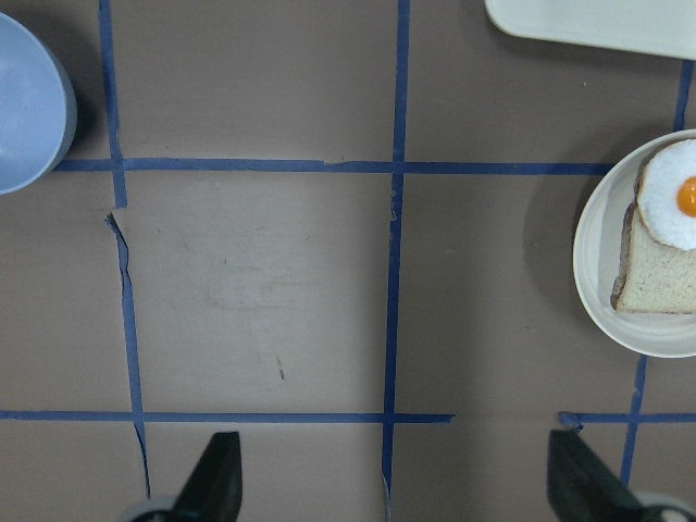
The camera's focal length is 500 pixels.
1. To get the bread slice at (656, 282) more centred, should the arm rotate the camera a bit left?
No.
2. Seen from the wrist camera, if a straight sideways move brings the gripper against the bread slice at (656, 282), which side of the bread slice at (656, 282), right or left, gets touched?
Left.
